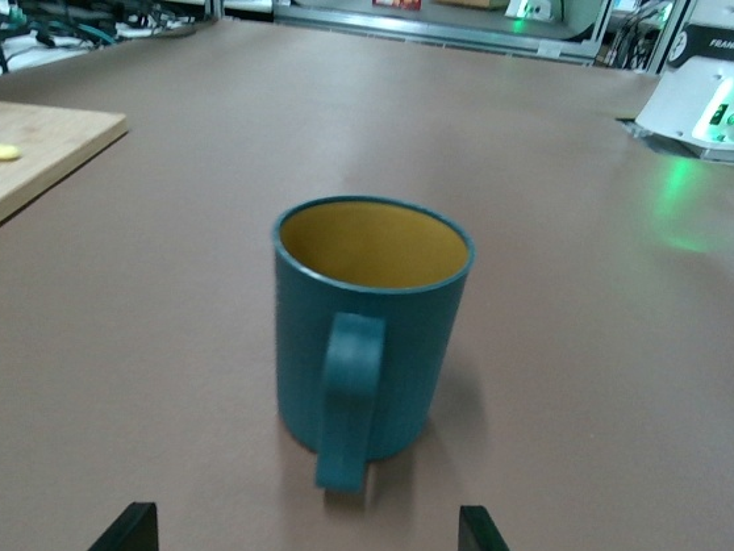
offset to the small dark teal cup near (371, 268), gripper frame: right by 24 mm, up by 80 mm, forward by 89 mm
end effector approach offset of the handle near (357, 338): 7 mm
vertical error from the gripper axis to the handle near (357, 338), wrist view: up by 56 mm
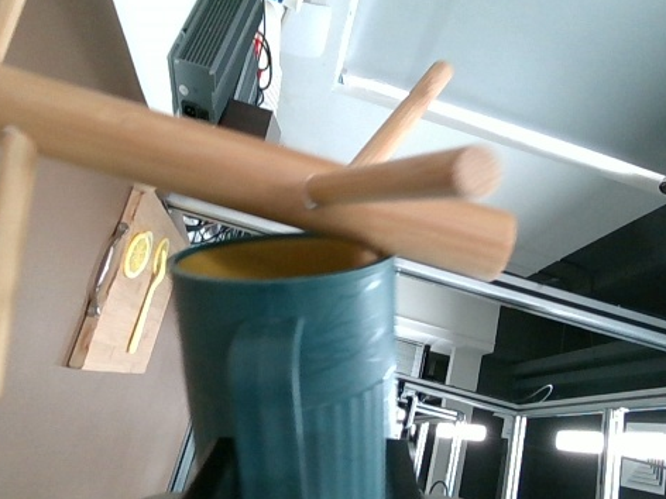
offset to the wooden stick near (404, 119), gripper frame: right by 32 mm, up by 111 mm, forward by 52 mm
vertical error from the gripper axis to the handle near (263, 358), wrist view: up by 39 mm
